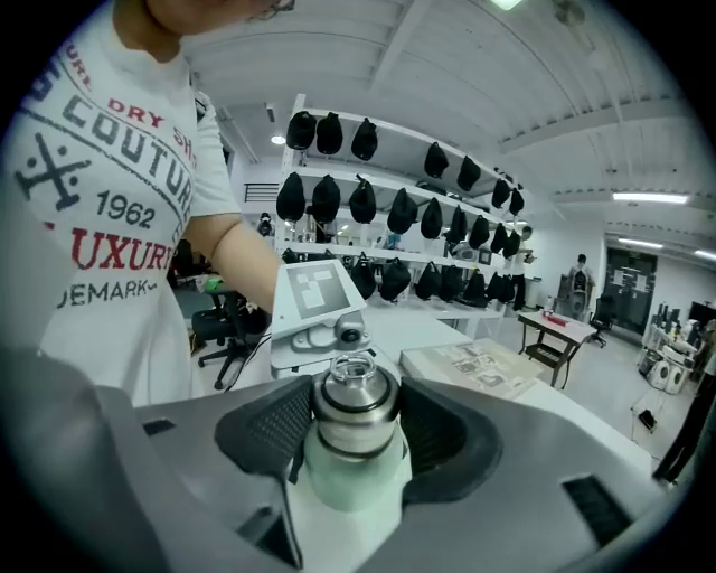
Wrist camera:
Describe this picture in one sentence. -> A gripper with dark pads is around a pale green bottle with a silver top on a white table, while a person in a printed white T-shirt stands beside it in a workshop with rows of black items hanging on white shelving.
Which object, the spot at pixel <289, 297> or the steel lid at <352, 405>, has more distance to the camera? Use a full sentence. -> Depth comparison of the spot at pixel <289, 297> and the steel lid at <352, 405>: the farther is the spot at pixel <289, 297>.
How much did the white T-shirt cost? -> The photo can't show what the shirt cost.
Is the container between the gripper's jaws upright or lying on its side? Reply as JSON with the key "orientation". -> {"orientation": "upright"}
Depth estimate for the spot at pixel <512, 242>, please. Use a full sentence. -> The depth of the spot at pixel <512, 242> is 110.7 centimetres.
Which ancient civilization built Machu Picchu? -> The Inca
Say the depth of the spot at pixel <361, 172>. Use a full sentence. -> The spot at pixel <361, 172> has a depth from the camera of 136.6 centimetres.
